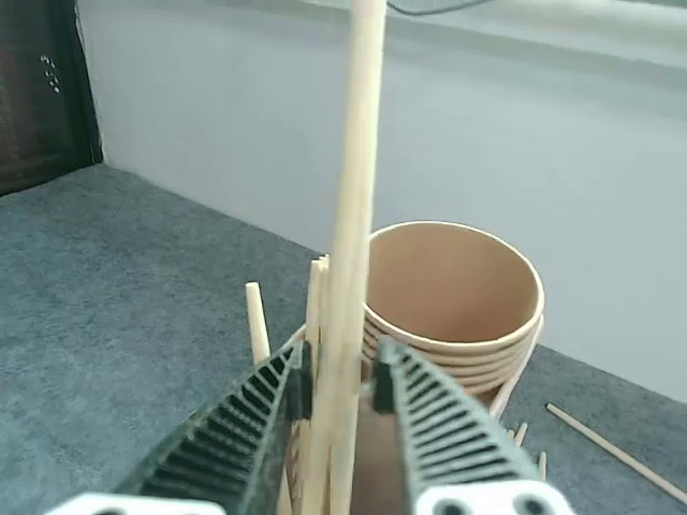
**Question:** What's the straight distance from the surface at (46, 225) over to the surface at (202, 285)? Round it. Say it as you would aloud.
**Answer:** twenty centimetres

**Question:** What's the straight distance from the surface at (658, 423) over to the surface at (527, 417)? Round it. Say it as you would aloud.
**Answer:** eleven centimetres

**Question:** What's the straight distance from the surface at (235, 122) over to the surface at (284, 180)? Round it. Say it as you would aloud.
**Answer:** eight centimetres

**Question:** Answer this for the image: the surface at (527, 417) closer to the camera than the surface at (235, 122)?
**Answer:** yes

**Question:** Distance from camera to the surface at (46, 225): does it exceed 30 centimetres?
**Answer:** yes

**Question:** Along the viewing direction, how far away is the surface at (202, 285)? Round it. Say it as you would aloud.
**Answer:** forty-five centimetres

